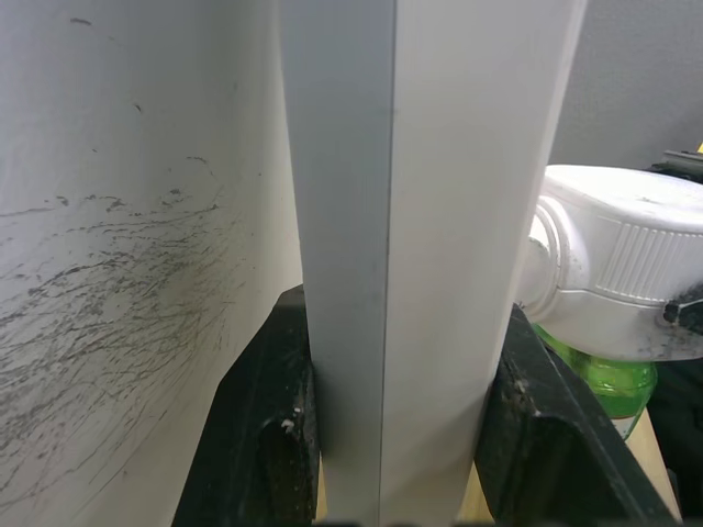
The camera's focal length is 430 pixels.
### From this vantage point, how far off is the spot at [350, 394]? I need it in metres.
0.065 metres

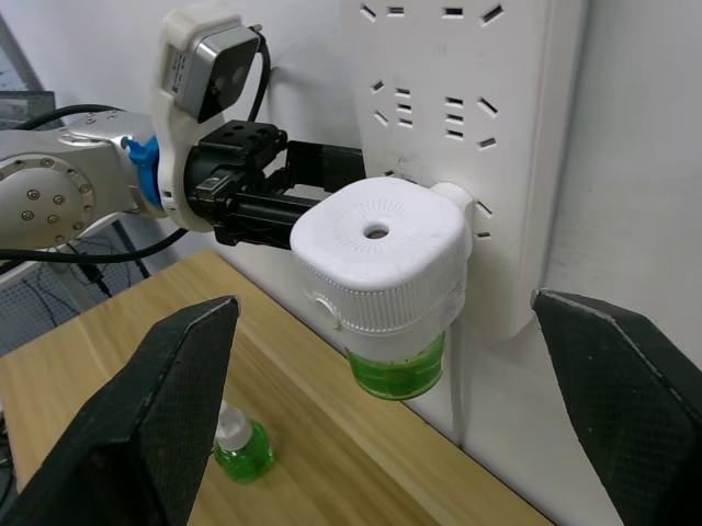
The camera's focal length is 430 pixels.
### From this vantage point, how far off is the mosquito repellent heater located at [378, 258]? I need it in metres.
0.128 metres

